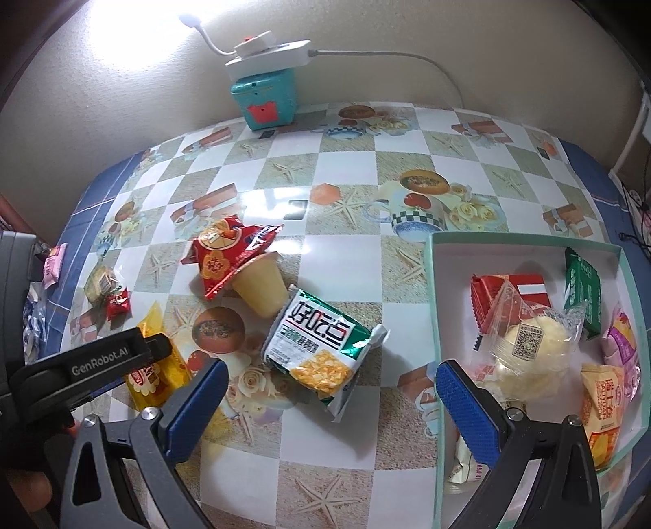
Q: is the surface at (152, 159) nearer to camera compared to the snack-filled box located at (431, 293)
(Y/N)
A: N
